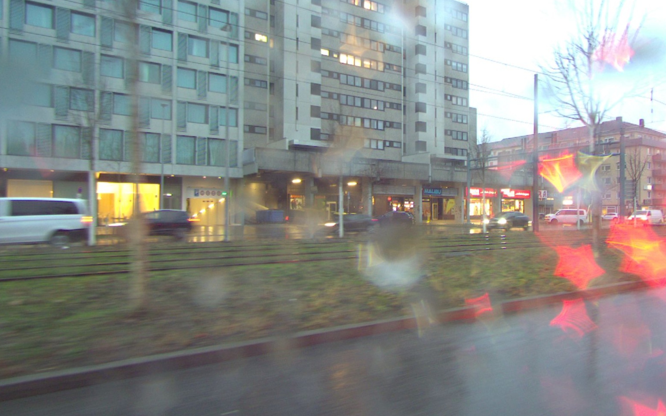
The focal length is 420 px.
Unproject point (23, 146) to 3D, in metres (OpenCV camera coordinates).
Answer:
(-22.40, -4.26, 30.10)

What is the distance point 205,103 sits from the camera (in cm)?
3701

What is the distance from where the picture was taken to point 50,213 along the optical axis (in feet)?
50.0

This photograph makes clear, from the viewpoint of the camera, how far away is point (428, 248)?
1307 centimetres

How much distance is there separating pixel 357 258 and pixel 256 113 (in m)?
44.6

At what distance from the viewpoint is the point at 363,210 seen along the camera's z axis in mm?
46553

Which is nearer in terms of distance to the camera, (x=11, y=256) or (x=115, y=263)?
(x=115, y=263)

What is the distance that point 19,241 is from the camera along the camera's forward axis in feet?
48.6

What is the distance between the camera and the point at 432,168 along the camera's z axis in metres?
49.6

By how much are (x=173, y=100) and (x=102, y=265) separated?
29527mm

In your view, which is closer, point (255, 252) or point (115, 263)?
point (115, 263)

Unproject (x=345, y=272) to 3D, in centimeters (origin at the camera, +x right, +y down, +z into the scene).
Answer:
(25, 123, 850)

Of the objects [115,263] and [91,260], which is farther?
[91,260]

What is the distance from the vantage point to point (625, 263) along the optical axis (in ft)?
31.7

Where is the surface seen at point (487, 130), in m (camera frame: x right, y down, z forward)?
(8.96, -4.28, 24.65)

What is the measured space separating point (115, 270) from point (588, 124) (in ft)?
35.8

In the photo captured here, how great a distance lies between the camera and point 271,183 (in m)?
49.7

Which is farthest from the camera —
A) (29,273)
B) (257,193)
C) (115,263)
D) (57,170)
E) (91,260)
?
(257,193)

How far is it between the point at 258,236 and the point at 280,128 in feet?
116

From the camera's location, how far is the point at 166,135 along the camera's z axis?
115ft

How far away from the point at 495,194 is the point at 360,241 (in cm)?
4778

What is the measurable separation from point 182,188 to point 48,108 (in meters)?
11.6

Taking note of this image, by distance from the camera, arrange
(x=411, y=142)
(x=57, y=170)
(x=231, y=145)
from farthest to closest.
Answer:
1. (x=411, y=142)
2. (x=231, y=145)
3. (x=57, y=170)
